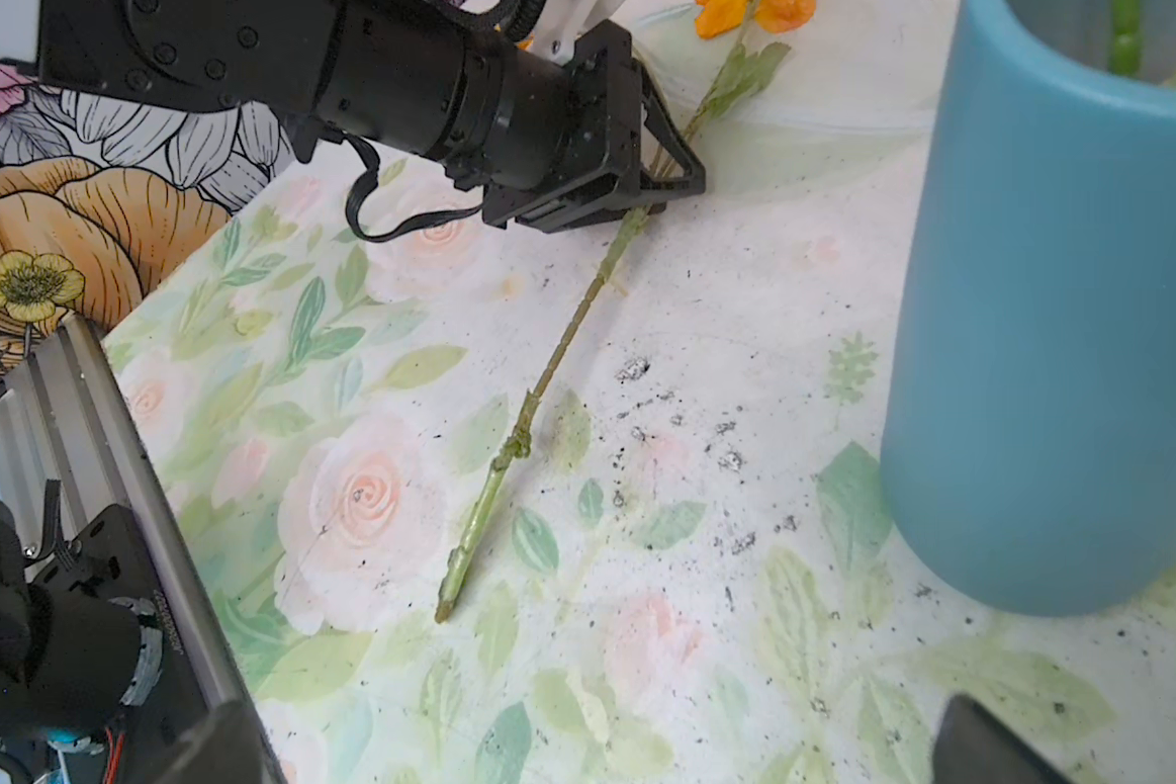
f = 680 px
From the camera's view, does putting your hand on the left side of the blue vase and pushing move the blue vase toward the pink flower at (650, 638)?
no

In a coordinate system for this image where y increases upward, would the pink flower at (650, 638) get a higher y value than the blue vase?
no

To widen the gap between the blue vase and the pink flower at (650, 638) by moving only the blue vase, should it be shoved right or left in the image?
right

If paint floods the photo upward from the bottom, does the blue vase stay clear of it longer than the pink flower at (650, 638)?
yes

